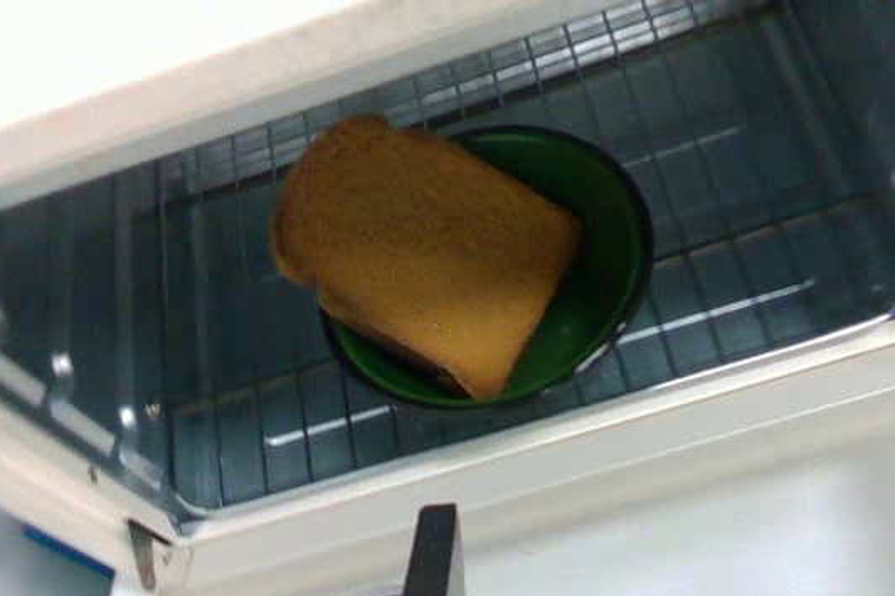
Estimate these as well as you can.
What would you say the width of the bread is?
About 14.0 cm.

